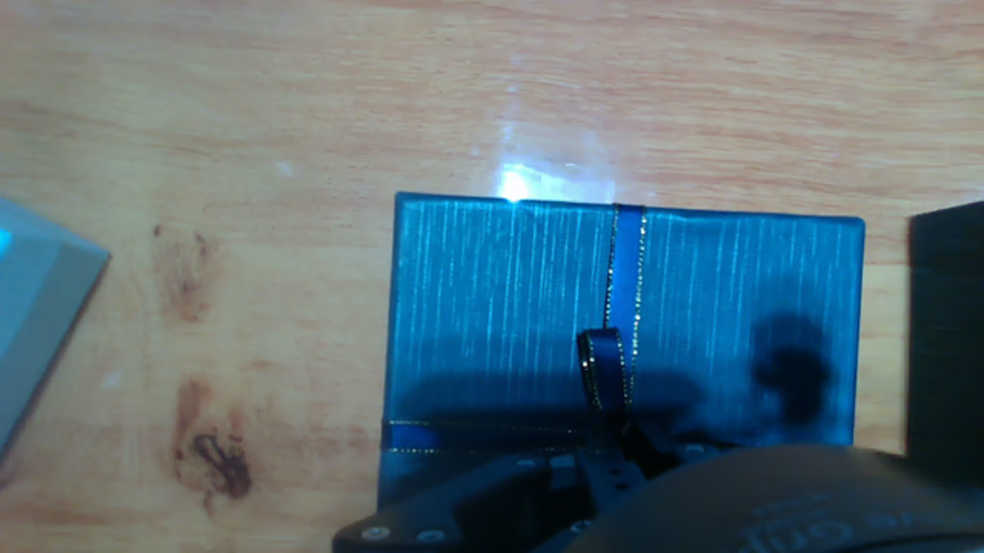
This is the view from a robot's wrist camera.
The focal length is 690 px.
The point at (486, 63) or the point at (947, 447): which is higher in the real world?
the point at (947, 447)
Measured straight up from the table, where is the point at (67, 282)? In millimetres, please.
24 millimetres
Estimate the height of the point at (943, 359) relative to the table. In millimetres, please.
24 millimetres
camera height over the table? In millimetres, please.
322 millimetres
